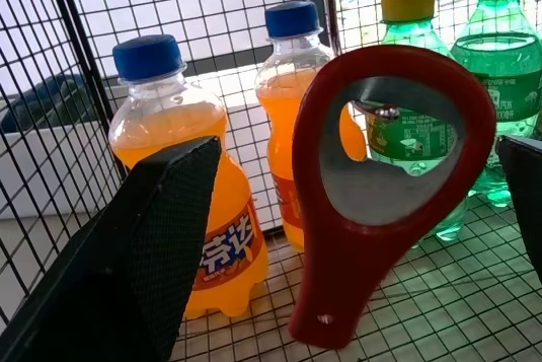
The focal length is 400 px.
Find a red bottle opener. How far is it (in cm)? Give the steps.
Position in the image: (340, 268)
Edge pixels: (294, 135), (421, 237)
Apparent size = sqrt((421 - 294)**2 + (237 - 135)**2) = 163 px
True size ~ 3.8 cm
Distance = focal length * true size / apparent size = 400 * 3.8 / 163 = 9.3 cm
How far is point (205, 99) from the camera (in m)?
0.21
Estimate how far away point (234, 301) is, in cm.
23.6
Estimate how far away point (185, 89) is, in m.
0.21
